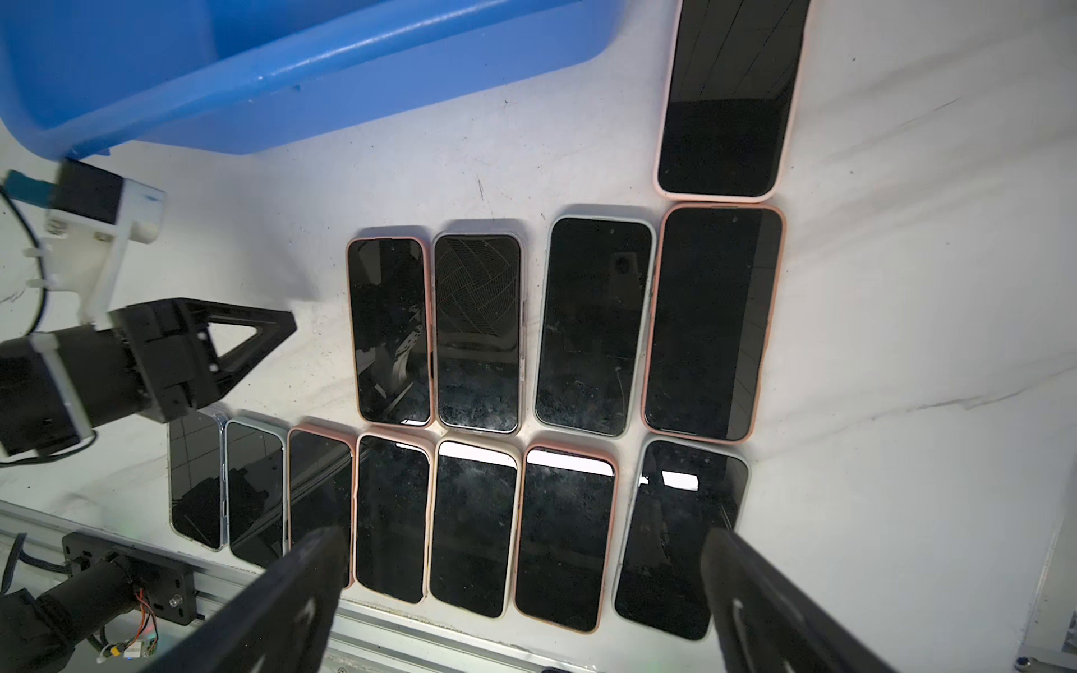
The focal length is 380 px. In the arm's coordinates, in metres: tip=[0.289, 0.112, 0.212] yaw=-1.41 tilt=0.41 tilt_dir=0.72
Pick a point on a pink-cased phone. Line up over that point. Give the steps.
Pink-cased phone: pixel (749, 206)
Going straight down, the gripper lands at: (585, 379)
Error right in the image ≈ 0.099 m
Error up in the image ≈ 0.112 m
Image right, in the arm's axes = (cos(yaw), sin(yaw)) = (cos(-1.41), sin(-1.41)) = (0.160, -0.987)
Image up, in the arm's axes = (-sin(yaw), cos(yaw)) = (0.987, 0.160)
Move = error right × image right + error up × image up = 0.099 × (0.160, -0.987) + 0.112 × (0.987, 0.160) = (0.126, -0.080) m
Goal = tip + move = (0.289, 0.112) + (0.126, -0.080) = (0.415, 0.032) m
Distance to move = √(0.126² + (-0.080)²) = 0.149 m
Lined up before the move (within 0.02 m)? 0.149 ≥ 0.02, so no
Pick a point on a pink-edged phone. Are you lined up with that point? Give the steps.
Pink-edged phone: pixel (323, 464)
Going straight down, the gripper lands at: (585, 379)
Error right in the image ≈ -0.238 m
Error up in the image ≈ -0.089 m
Image right, in the arm's axes = (cos(yaw), sin(yaw)) = (cos(-1.41), sin(-1.41)) = (0.160, -0.987)
Image up, in the arm's axes = (-sin(yaw), cos(yaw)) = (0.987, 0.160)
Move = error right × image right + error up × image up = -0.238 × (0.160, -0.987) + (-0.089) × (0.987, 0.160) = (-0.126, 0.221) m
Goal = tip + move = (0.289, 0.112) + (-0.126, 0.221) = (0.163, 0.333) m
Distance to move = √((-0.126)² + 0.221²) = 0.254 m
Lined up (within 0.02 m)? 0.254 ≥ 0.02, so no
